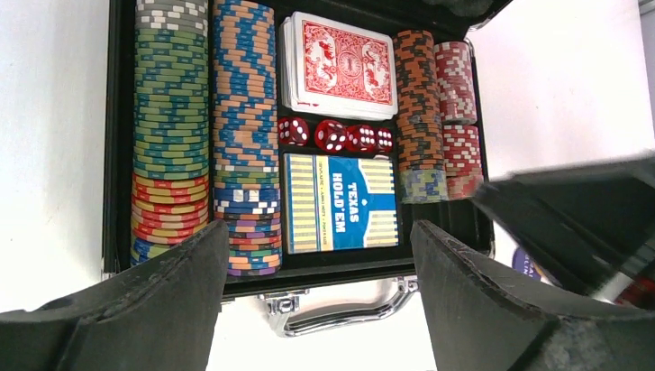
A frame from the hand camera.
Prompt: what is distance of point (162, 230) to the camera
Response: about 195 mm

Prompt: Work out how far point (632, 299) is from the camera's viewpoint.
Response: about 159 mm

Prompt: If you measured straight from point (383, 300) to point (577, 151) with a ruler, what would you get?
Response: about 366 mm

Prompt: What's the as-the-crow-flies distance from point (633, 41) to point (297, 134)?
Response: about 701 mm

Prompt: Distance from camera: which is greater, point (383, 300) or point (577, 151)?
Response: point (577, 151)

